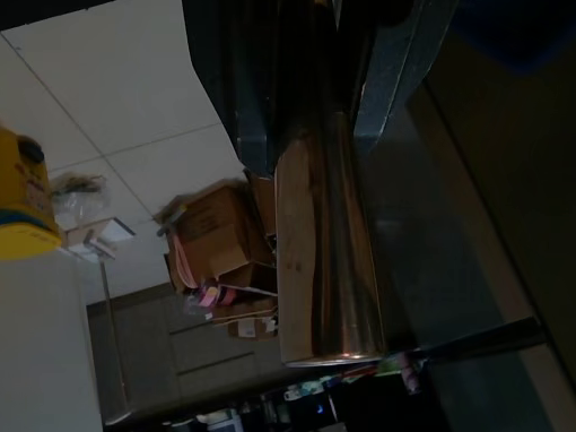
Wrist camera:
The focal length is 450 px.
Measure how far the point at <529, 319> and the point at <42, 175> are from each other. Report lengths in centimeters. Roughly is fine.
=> 105
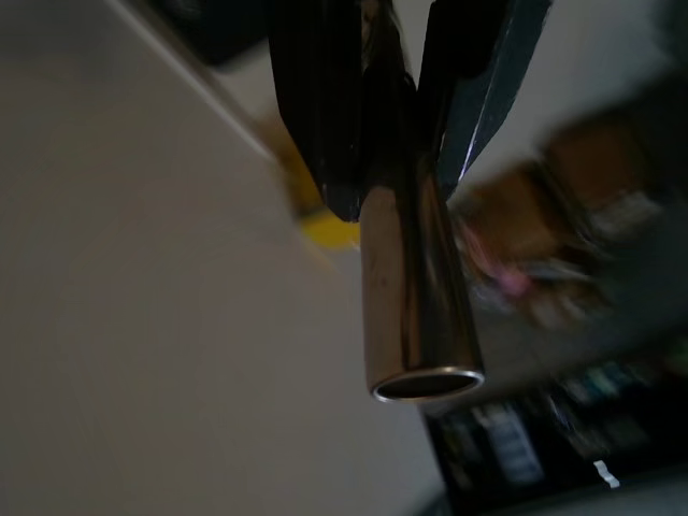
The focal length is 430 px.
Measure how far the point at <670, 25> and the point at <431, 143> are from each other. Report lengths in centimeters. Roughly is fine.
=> 109
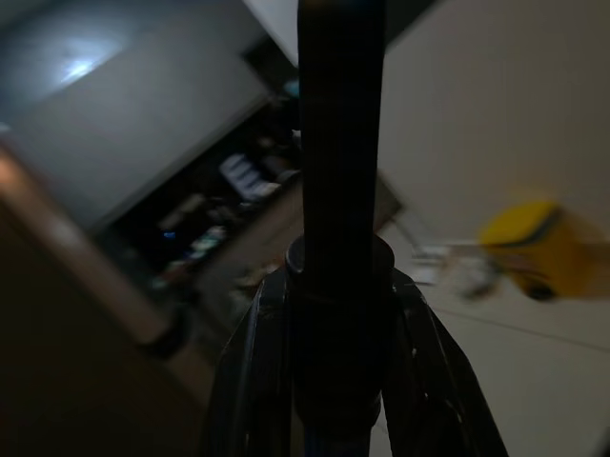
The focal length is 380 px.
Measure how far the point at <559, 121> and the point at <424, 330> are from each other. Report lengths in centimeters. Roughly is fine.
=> 108
